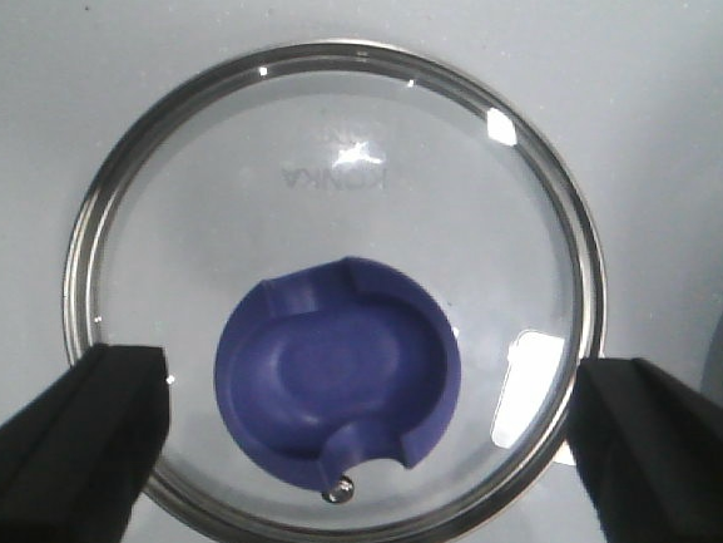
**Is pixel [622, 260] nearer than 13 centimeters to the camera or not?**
no

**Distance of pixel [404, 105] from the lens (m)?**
0.197 meters

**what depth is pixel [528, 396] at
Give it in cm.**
21.5 centimeters

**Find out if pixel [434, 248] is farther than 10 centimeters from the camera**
yes

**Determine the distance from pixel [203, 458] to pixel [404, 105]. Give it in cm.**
13.9 centimeters

